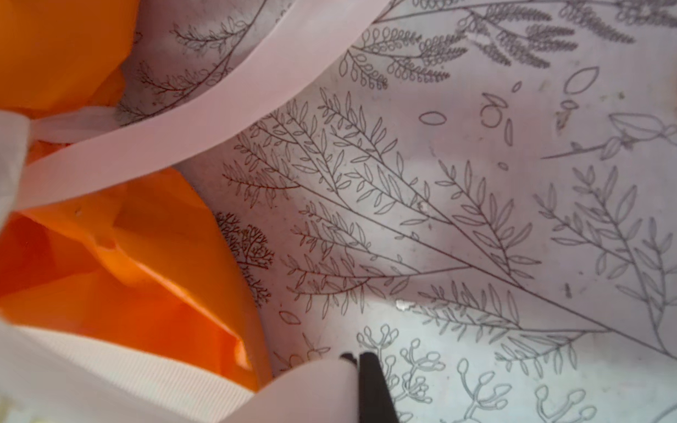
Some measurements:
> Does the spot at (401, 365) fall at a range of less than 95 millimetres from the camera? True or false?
False.
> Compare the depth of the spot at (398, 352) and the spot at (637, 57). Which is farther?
The spot at (398, 352).
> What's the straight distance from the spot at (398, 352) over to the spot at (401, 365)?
4 millimetres.
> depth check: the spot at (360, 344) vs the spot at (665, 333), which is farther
The spot at (360, 344).
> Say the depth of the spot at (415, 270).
124 millimetres.
